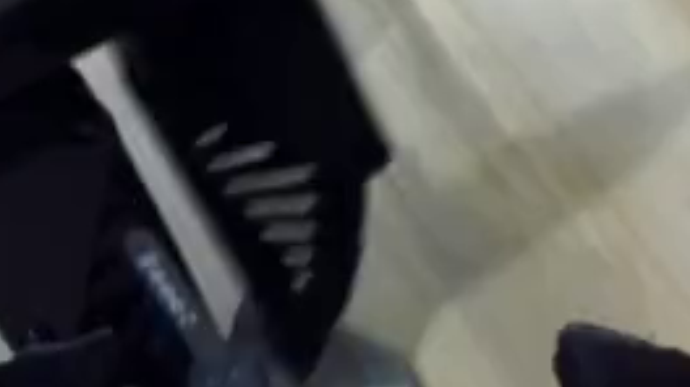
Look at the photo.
[INFO] farther object (the spot at x=137, y=197 | the spot at x=484, y=249): The spot at x=484, y=249.
[INFO] est. distance the spot at x=406, y=176 to the spot at x=108, y=278: 16.5 centimeters.
[INFO] the spot at x=361, y=66 range from camera: 36.8 centimeters.
[INFO] farther of the spot at x=406, y=176 and the spot at x=108, y=278: The spot at x=406, y=176.
[INFO] the spot at x=576, y=160 z-depth: 34.0 centimeters.
